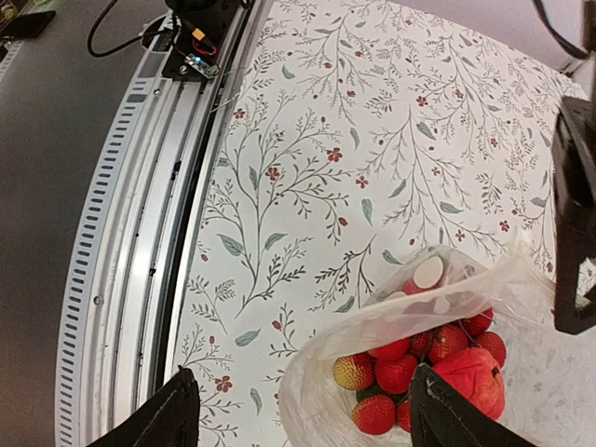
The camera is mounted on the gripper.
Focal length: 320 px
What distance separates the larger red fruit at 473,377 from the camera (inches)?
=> Close to 6.6 inches.
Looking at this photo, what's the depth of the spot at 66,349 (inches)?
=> Estimated at 11.2 inches.
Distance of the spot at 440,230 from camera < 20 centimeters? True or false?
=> False
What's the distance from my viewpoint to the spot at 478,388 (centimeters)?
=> Maybe 16.2 centimeters.
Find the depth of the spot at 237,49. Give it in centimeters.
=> It's 40.5 centimeters away.
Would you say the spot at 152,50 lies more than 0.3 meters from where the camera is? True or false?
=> True
